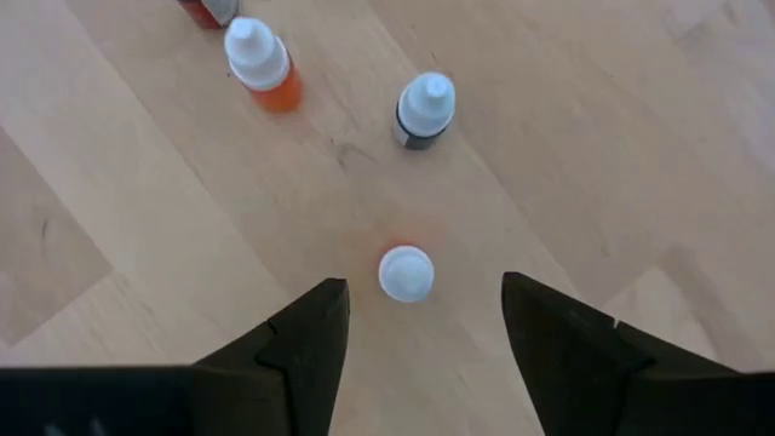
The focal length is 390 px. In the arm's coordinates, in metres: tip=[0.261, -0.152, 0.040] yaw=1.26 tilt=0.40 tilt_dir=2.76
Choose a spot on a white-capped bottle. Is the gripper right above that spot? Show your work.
White-capped bottle: at (406, 273)
Going straight down, the gripper lands at: (426, 286)
Offset right in the image ≈ -0.005 m
Offset up in the image ≈ 0.004 m
Image right, in the arm's axes = (cos(yaw), sin(yaw)) = (cos(1.26), sin(1.26)) = (0.306, 0.952)
Image up, in the arm's axes = (-sin(yaw), cos(yaw)) = (-0.952, 0.306)
Move = offset right * image right + offset up * image up = -0.005 * (0.306, 0.952) + 0.004 * (-0.952, 0.306) = (-0.005, -0.004) m
Target = tip + move = (0.261, -0.152) + (-0.005, -0.004) = (0.256, -0.156) m
Distance to move = sqrt((-0.005)^2 + (-0.004)^2) = 0.006 m
Lined up (within 0.02 m)? 0.006 < 0.02, so yes
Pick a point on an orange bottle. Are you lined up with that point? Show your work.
Orange bottle: at (263, 63)
Going straight down, the gripper lands at: (426, 286)
Offset right in the image ≈ -0.047 m
Offset up in the image ≈ 0.064 m
Image right, in the arm's axes = (cos(yaw), sin(yaw)) = (cos(1.26), sin(1.26)) = (0.306, 0.952)
Image up, in the arm's axes = (-sin(yaw), cos(yaw)) = (-0.952, 0.306)
Move = offset right * image right + offset up * image up = -0.047 * (0.306, 0.952) + 0.064 * (-0.952, 0.306) = (-0.075, -0.025) m
Target = tip + move = (0.261, -0.152) + (-0.075, -0.025) = (0.186, -0.177) m
Distance to move = sqrt((-0.075)^2 + (-0.025)^2) = 0.079 m
Lined up (within 0.02 m)? 0.079 >= 0.02, so no
